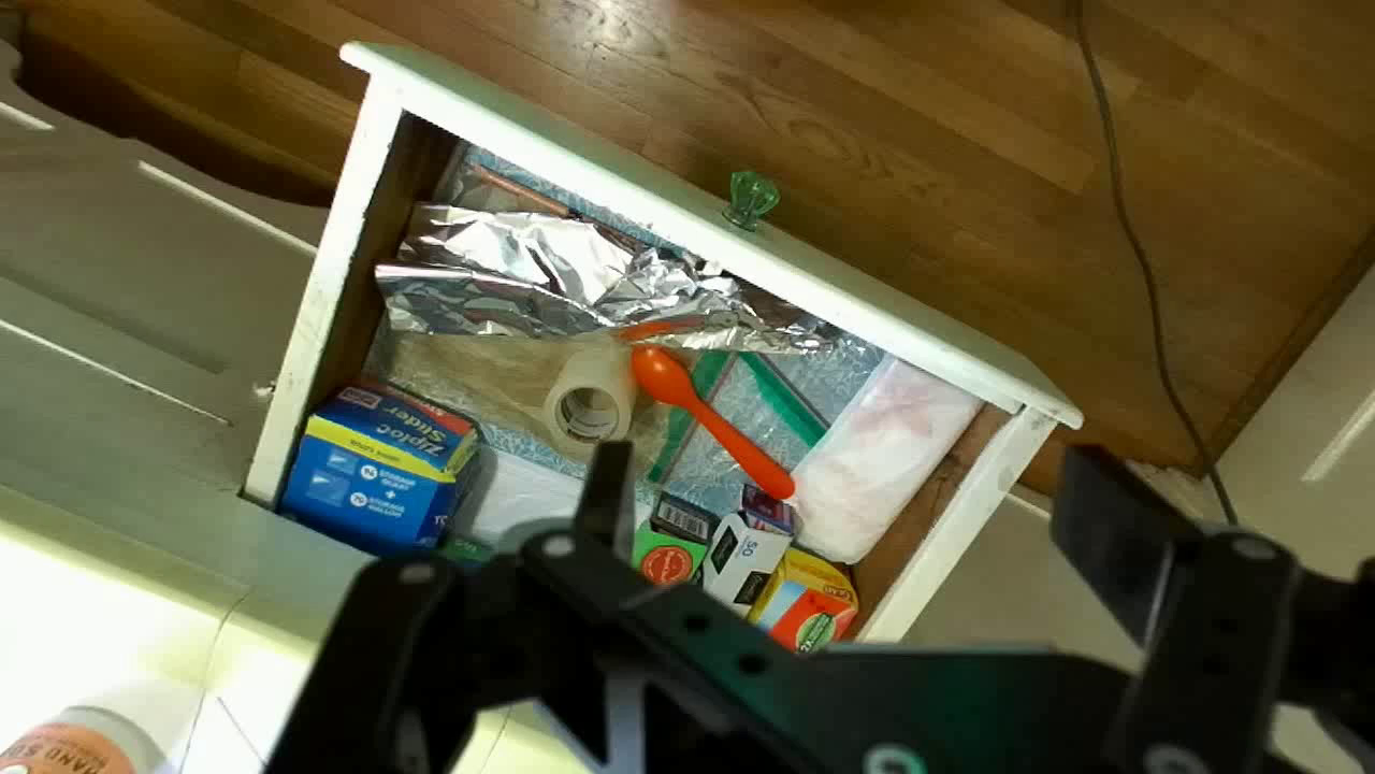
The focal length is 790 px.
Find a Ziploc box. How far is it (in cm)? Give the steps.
Position in the image: (384, 469)
Opposite edges: (302, 437), (458, 502)
Apparent size = √((458 − 302)² + (502 − 437)²) = 169 px
Real size ≈ 10.8 cm
Distance = focal length × real size / apparent size = 790 × 10.8 / 169 = 50.5 cm
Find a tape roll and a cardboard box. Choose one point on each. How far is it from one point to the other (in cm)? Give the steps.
Tape roll: pixel (589, 404), depth ≈ 54.9 cm
Cardboard box: pixel (804, 608), depth ≈ 55.6 cm
Gap in the image plane ≈ 20.9 cm
Depth gap = 55.6 − 54.9 = 0.7 cm
Total distance = √(gap in the image plane² + depth gap²) = √(20.9² + 0.7²) = 20.9 cm
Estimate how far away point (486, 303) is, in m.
0.52
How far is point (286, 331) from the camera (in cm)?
71.4
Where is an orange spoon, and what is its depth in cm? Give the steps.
Position in the image: (661, 374)
Opposite edges: (634, 348), (784, 499)
Apparent size = √((784 − 634)² + (499 − 348)²) = 213 px
Real size ≈ 15.5 cm
Distance = focal length × real size / apparent size = 790 × 15.5 / 213 = 57.5 cm
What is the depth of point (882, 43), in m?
1.11
